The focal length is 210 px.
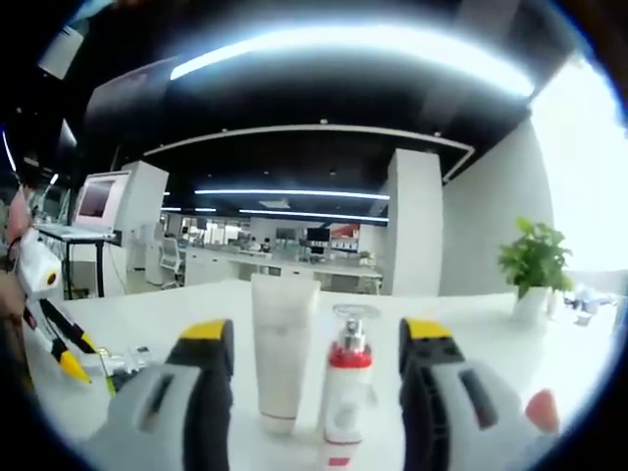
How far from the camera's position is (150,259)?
2712mm

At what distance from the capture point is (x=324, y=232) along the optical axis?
16.606ft

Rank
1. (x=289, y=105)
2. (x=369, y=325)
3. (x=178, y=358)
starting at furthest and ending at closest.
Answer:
(x=289, y=105) > (x=369, y=325) > (x=178, y=358)

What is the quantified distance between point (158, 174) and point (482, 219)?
5.996 m

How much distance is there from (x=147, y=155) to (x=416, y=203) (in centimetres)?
524.9

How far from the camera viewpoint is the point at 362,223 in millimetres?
4960

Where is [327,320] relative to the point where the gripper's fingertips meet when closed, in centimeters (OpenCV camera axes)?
(3.3, 21.7, 46.7)

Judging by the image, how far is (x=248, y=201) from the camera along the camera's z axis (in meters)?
4.853

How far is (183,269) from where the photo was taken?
2825 millimetres

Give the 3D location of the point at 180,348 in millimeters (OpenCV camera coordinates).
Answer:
(-56, 49, 63)

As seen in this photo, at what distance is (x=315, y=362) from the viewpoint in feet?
1.082

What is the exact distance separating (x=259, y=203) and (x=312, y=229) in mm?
1437

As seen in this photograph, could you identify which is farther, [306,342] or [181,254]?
[181,254]

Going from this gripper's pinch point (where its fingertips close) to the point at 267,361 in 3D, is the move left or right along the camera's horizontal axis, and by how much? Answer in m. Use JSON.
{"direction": "left", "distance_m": 0.051}

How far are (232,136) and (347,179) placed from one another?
2321mm

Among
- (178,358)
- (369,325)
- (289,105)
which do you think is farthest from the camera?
(289,105)

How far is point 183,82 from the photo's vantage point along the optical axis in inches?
65.28

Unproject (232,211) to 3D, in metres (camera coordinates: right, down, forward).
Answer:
(-2.028, -0.523, 4.882)

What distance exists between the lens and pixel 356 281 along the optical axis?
9.537 feet

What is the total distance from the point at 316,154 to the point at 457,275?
295.1 centimetres

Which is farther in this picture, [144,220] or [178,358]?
[144,220]

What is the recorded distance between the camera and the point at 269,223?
4969 millimetres

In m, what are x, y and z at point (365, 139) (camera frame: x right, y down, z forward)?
(0.753, -1.328, 2.684)

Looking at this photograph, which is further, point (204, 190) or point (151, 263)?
point (204, 190)

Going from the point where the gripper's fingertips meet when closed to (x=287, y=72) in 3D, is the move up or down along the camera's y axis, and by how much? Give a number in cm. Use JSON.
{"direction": "up", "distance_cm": 174.3}

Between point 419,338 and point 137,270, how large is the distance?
492.9 centimetres

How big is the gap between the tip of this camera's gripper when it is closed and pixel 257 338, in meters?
0.077
